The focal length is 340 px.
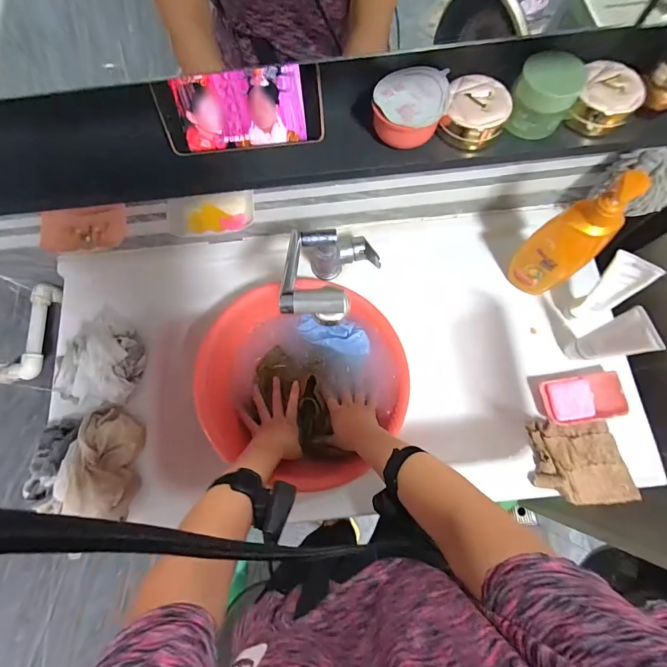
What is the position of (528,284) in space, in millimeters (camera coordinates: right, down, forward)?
(339, -85, 596)

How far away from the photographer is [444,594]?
0.300 meters

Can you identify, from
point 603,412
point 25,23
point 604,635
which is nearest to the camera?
point 604,635

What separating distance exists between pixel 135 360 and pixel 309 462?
1.159 ft

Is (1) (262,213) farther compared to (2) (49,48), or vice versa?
(2) (49,48)

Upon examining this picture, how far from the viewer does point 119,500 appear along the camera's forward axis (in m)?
0.541

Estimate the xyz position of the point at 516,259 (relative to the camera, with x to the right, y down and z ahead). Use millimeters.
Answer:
(321, -130, 599)

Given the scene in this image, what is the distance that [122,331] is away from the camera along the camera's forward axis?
0.615 metres

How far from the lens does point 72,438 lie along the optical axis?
558 millimetres

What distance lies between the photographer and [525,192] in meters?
0.589

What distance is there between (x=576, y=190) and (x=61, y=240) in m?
0.848

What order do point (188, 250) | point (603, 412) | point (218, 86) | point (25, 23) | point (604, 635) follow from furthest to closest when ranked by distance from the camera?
1. point (25, 23)
2. point (188, 250)
3. point (603, 412)
4. point (218, 86)
5. point (604, 635)

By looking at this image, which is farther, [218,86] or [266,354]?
[266,354]

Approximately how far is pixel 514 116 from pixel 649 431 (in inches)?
21.35

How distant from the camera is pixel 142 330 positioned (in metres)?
0.637

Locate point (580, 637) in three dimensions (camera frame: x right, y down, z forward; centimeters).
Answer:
(14.5, 17.8, 20.1)

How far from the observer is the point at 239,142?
1.238ft

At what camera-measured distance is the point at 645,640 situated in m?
0.189

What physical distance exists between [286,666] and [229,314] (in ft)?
1.469

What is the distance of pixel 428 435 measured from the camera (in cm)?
74.3

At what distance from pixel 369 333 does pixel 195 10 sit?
1.919 feet

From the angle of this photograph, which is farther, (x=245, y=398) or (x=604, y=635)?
(x=245, y=398)
